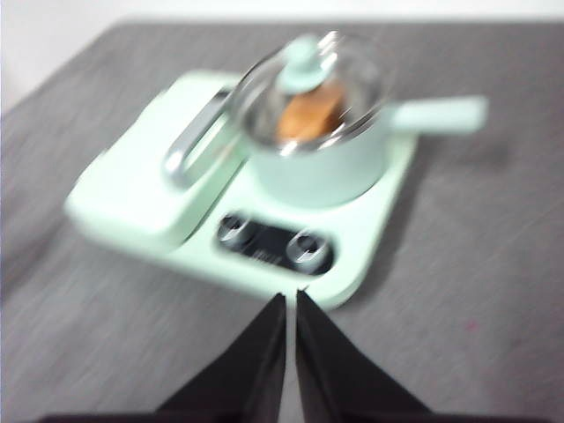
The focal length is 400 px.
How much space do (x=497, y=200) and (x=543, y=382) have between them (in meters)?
0.190

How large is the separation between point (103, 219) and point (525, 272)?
431 mm

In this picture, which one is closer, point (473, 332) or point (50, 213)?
point (473, 332)

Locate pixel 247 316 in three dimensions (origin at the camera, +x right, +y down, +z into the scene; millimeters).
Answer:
(-43, 111, 412)

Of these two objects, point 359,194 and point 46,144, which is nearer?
point 359,194

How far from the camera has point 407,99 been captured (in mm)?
576

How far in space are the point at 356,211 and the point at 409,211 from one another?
87 millimetres

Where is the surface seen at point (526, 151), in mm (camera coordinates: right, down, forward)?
(279, -70, 469)

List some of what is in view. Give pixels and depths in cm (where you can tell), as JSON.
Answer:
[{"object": "potato", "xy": [311, 113], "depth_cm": 38.8}, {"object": "small steamer", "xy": [316, 159], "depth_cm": 35.7}, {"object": "glass lid", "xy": [304, 88]}]

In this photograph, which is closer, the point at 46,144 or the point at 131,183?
the point at 131,183

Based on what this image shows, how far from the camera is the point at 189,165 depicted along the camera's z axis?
424mm

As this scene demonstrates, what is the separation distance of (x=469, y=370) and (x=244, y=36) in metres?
0.723

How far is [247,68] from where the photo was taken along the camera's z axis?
731 millimetres

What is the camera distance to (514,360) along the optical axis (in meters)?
0.332

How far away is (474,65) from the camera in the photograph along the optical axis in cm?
59.1

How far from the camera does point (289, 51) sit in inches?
14.30

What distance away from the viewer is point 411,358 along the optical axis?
351 mm

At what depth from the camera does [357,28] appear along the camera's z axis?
72.8cm
